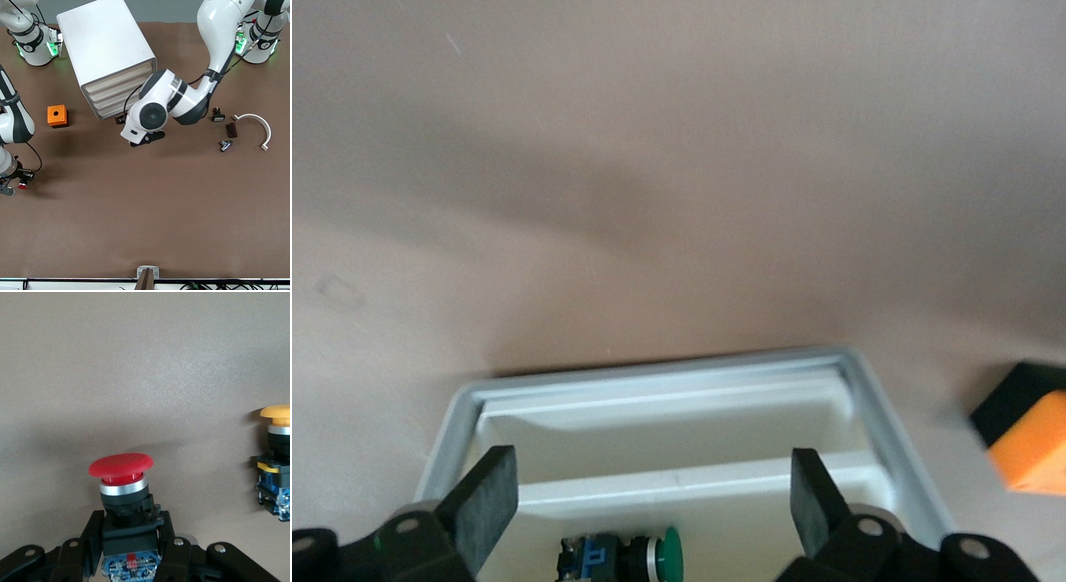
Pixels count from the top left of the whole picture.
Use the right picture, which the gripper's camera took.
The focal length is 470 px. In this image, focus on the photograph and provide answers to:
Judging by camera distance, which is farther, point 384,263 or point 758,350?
point 758,350

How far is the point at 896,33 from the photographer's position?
0.701 feet

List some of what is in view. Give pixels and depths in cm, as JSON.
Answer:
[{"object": "pulled-out white drawer", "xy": [879, 405], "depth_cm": 30.3}, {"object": "green-capped button", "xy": [635, 560], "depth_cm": 29.8}]

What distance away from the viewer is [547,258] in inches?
11.07

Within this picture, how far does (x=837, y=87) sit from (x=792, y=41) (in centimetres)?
3.2

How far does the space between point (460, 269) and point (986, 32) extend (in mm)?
303

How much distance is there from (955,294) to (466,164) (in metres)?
0.313

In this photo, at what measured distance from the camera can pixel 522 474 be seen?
0.366 meters

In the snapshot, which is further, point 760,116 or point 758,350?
point 758,350

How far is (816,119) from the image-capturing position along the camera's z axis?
0.237 m

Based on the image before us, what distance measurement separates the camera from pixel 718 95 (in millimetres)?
227

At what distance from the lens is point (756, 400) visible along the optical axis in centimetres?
34.0

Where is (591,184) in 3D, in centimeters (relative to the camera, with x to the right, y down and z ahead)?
(-4.9, -6.1, 25.3)

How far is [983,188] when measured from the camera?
26.5 cm

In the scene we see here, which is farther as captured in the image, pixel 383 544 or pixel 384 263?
pixel 384 263

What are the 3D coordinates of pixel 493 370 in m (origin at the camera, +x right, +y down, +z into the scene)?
(-0.137, 0.054, 0.338)

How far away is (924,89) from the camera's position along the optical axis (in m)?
0.230

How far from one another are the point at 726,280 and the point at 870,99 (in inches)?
5.05
